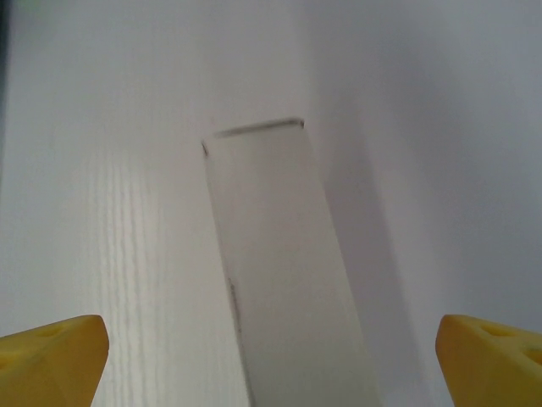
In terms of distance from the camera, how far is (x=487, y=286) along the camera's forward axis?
0.678 feet

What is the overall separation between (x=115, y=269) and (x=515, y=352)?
199 mm

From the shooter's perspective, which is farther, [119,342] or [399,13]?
[399,13]

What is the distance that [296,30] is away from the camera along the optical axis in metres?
0.253

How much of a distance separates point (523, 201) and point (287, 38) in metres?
0.203

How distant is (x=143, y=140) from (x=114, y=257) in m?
0.079

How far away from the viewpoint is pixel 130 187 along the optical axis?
0.216 m

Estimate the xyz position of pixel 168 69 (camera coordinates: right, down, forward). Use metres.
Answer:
(-0.075, -0.097, 0.238)

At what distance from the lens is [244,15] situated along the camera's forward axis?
0.838ft

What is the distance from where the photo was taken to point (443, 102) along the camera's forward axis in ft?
0.784

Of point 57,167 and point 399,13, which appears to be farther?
point 399,13

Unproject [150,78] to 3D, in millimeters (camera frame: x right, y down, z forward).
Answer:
(-88, -89, 236)

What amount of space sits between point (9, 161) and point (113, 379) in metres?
0.158

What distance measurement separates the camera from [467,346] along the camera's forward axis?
81 millimetres

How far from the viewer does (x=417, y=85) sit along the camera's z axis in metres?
0.242

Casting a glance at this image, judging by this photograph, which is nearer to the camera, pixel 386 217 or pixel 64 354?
pixel 64 354

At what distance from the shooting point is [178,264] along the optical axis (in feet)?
0.670

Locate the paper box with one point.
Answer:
[279,254]
